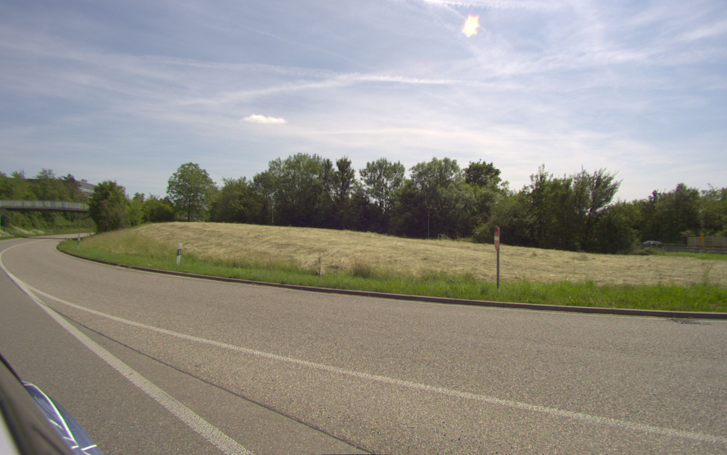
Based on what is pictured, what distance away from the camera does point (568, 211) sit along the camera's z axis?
34.7 meters

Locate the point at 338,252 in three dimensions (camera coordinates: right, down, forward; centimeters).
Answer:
(-90, 117, 1749)

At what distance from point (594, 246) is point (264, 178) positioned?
5434 centimetres

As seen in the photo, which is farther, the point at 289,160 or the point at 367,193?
the point at 289,160

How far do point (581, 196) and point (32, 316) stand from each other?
1505 inches

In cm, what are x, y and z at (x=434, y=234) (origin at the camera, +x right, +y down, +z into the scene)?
(901, 92, 4424)

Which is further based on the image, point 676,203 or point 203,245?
point 676,203

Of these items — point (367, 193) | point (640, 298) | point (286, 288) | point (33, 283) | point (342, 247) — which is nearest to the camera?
point (640, 298)

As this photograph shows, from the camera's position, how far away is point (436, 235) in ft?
146

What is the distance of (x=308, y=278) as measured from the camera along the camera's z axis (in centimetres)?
1167

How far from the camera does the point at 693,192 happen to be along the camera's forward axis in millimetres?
58842

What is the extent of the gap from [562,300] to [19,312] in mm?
11009

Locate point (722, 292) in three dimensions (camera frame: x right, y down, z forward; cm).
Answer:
(771, 137, 798)

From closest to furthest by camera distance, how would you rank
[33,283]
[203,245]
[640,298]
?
[640,298], [33,283], [203,245]

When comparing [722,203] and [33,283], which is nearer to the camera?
[33,283]

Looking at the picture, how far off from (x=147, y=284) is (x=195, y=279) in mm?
1455

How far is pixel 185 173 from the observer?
66195mm

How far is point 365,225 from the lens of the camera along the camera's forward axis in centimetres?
5155

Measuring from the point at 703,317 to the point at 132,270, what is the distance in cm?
1841

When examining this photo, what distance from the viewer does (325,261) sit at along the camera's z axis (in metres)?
16.1

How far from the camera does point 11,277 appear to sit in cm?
1364

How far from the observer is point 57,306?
7994mm

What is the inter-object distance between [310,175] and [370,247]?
40074mm
